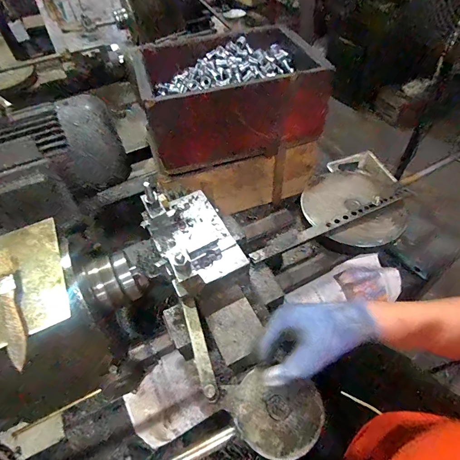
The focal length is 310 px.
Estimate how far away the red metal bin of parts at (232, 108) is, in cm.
66.8
